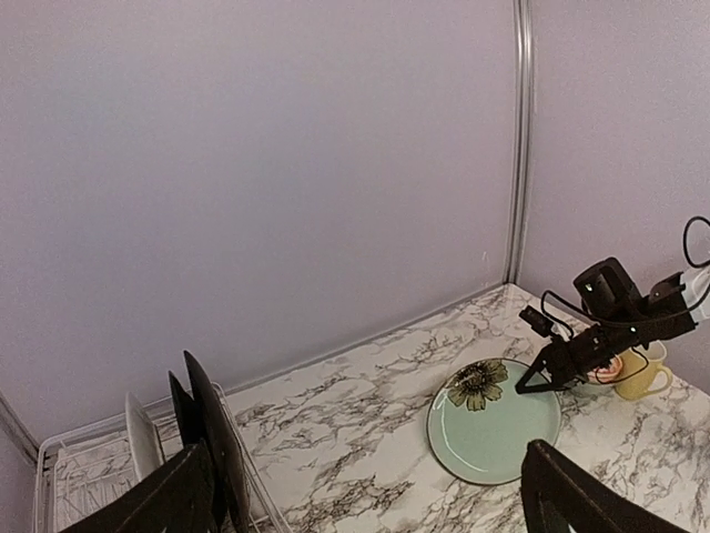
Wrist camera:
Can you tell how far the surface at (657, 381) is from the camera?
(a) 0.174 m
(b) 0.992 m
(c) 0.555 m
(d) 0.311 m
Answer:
c
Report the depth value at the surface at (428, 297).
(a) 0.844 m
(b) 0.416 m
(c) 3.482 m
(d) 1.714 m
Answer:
a
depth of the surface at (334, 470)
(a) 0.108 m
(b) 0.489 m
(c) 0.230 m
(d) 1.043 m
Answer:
b
